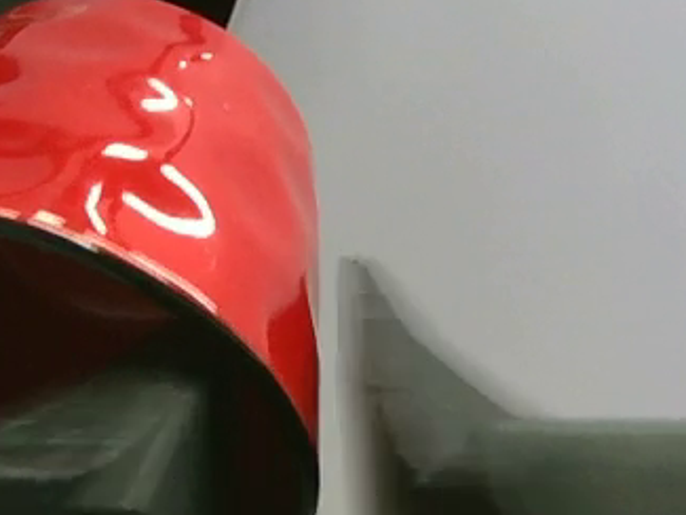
**The gripper must shift which way to line up with the red mug @ (85,184), left or right?
(A) left
(B) right**
A

